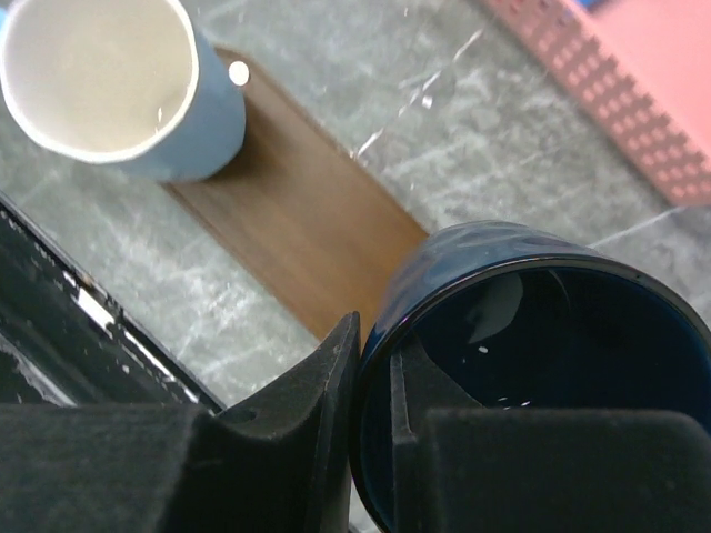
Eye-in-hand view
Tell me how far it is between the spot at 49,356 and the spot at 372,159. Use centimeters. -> 26.7 centimetres.
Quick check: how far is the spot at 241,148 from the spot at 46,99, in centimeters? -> 11.5 centimetres.
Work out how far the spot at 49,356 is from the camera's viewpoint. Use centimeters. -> 35.5 centimetres.
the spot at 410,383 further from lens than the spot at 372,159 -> No.
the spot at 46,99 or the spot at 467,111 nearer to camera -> The spot at 46,99.
